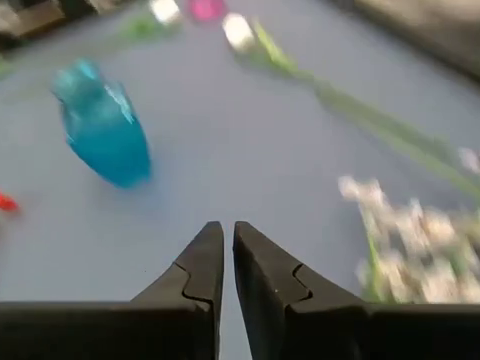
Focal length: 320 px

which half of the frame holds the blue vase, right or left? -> left
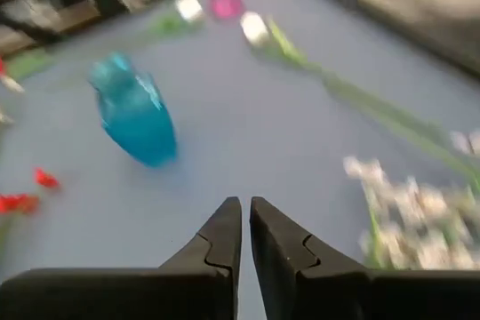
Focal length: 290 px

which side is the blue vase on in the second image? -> left
